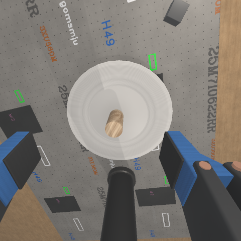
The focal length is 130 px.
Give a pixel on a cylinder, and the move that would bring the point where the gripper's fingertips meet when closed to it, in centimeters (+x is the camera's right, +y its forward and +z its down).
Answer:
[114,123], offset (0.3, 18.0, -1.1)

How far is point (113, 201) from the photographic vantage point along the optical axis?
32.1 cm

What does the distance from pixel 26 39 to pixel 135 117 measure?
0.315 m

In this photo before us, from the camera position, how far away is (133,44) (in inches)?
11.46

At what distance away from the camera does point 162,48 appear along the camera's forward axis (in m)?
0.293

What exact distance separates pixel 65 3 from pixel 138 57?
0.605 feet

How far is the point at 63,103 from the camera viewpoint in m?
0.348

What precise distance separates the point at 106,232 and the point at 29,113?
0.348 m

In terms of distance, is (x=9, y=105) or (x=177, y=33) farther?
(x=9, y=105)

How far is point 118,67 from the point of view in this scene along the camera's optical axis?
0.971 ft

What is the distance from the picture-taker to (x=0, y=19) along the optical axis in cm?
28.0

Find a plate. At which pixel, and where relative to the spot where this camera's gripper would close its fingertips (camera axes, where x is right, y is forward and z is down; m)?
[126,97], offset (0.029, 0.239, -0.076)

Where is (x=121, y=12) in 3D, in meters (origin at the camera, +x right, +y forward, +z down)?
(0.001, 0.270, -0.220)

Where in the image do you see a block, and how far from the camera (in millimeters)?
(176,12), 245 millimeters

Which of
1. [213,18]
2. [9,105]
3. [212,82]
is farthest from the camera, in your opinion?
[9,105]

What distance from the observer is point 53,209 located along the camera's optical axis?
0.521m

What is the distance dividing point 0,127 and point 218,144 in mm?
1330

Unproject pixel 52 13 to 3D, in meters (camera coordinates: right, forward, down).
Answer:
(-0.145, 0.274, -0.226)

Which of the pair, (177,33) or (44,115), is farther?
(44,115)

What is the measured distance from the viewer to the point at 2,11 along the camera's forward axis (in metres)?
0.274
